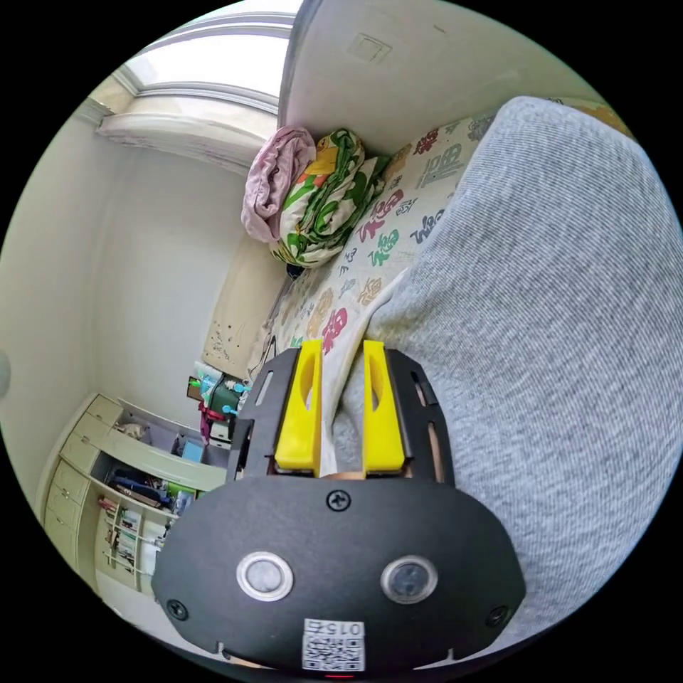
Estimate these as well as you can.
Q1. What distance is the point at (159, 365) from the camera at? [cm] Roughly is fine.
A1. 238 cm

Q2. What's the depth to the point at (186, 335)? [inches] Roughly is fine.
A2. 93 in

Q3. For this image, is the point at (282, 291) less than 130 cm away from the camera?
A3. nope

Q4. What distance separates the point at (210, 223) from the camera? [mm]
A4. 1887 mm

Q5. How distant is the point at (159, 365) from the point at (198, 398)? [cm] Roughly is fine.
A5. 83 cm

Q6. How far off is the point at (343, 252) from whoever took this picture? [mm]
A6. 918 mm

